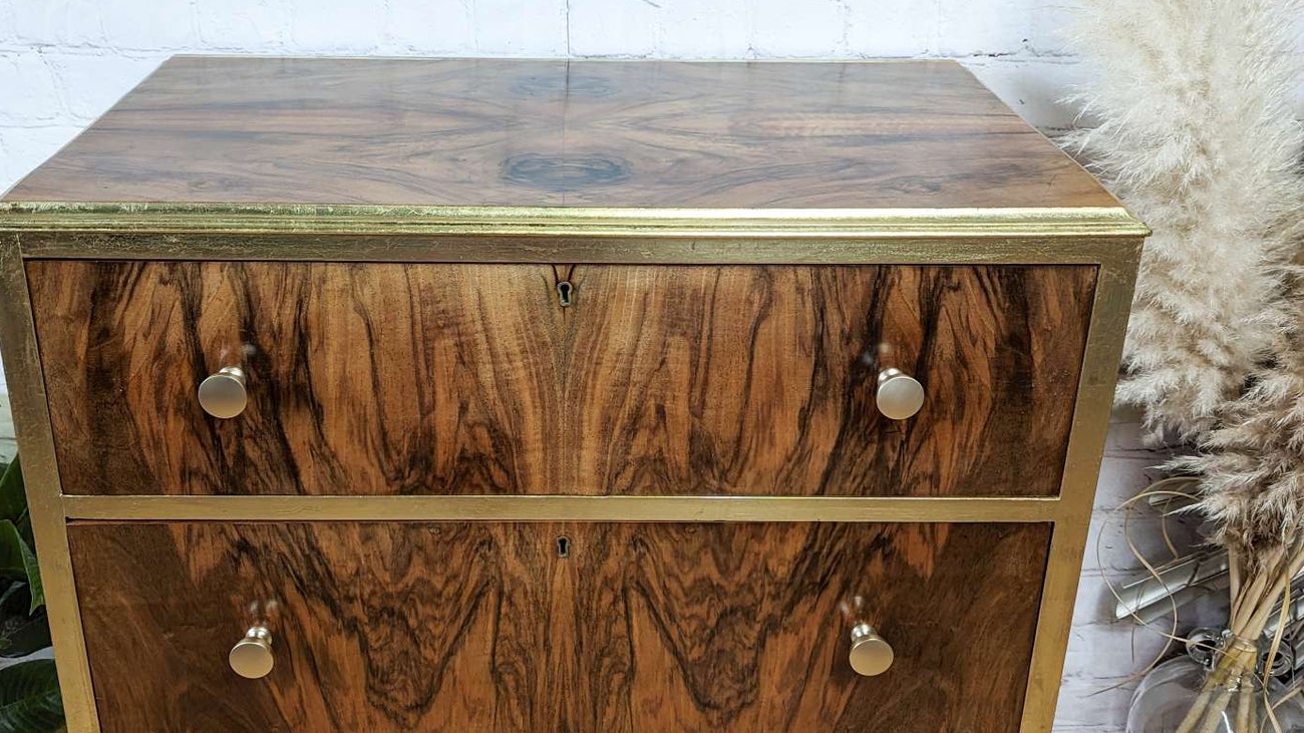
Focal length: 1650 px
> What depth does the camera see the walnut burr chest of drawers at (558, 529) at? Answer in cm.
~118.3 centimeters
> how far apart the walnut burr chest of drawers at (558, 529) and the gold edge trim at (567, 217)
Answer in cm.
~23.8 centimeters
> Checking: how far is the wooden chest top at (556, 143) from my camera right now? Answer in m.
~1.226 meters
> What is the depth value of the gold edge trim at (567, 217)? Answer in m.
~1.086 meters
